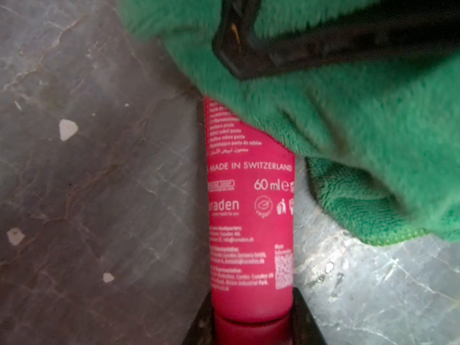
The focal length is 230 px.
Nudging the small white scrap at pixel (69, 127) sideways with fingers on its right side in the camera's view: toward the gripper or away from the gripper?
Away from the gripper.

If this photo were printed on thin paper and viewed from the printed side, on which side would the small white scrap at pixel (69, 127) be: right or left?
Left.

